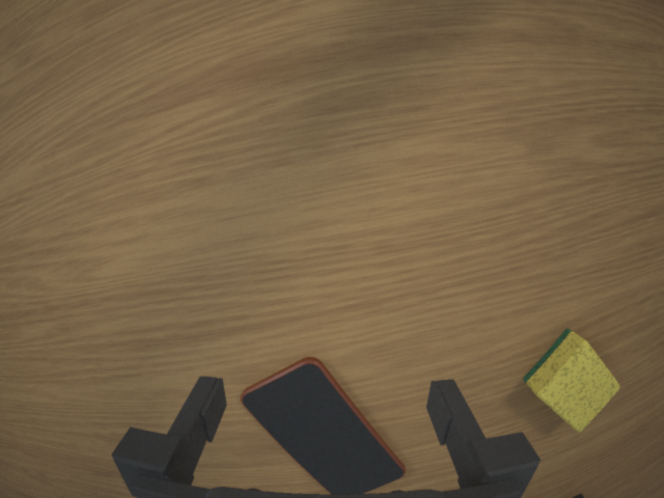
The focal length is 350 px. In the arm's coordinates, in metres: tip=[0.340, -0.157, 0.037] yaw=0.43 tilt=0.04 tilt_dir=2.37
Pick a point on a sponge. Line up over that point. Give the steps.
Sponge: at (572, 380)
Spot straight below the gripper: (330, 306)
Offset right in the picture ≈ 0.190 m
Offset up in the picture ≈ -0.056 m
Picture right, in the arm's axes = (cos(yaw), sin(yaw)) = (cos(0.43), sin(0.43)) = (0.909, 0.417)
Picture up, in the arm's axes = (-sin(yaw), cos(yaw)) = (-0.417, 0.909)
Move = offset right × picture right + offset up × picture up = 0.190 × (0.909, 0.417) + (-0.056) × (-0.417, 0.909) = (0.196, 0.028) m
Target = tip + move = (0.340, -0.157) + (0.196, 0.028) = (0.536, -0.129) m
Distance to move = √(0.196² + 0.028²) = 0.198 m
Lined up to begin with (within 0.02 m)? 0.198 ≥ 0.02, so no
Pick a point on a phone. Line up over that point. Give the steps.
Phone: at (322, 429)
Spot straight below the gripper: (330, 306)
Offset right in the picture ≈ -0.005 m
Offset up in the picture ≈ -0.099 m
Picture right, in the arm's axes = (cos(yaw), sin(yaw)) = (cos(0.43), sin(0.43)) = (0.909, 0.417)
Picture up, in the arm's axes = (-sin(yaw), cos(yaw)) = (-0.417, 0.909)
Move = offset right × picture right + offset up × picture up = -0.005 × (0.909, 0.417) + (-0.099) × (-0.417, 0.909) = (0.037, -0.092) m
Target = tip + move = (0.340, -0.157) + (0.037, -0.092) = (0.377, -0.249) m
Distance to move = √(0.037² + (-0.092)²) = 0.099 m
Lined up to begin with (within 0.02 m)? 0.099 ≥ 0.02, so no
